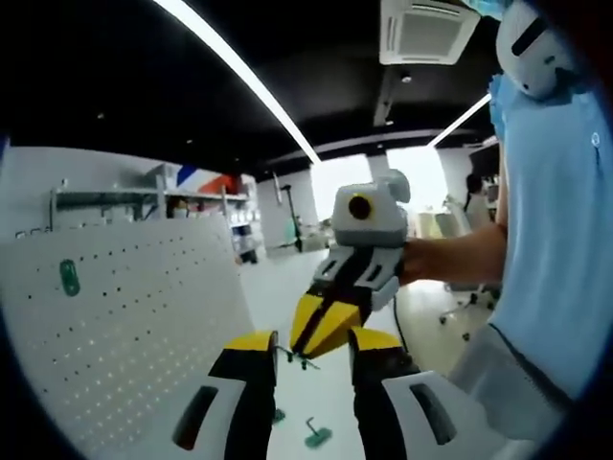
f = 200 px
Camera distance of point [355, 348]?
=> About 8.8 cm
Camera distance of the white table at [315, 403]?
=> About 27.3 cm
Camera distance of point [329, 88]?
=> About 260.7 cm
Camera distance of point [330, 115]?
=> About 354.4 cm
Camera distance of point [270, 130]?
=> About 363.3 cm
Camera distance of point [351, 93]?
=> About 280.9 cm
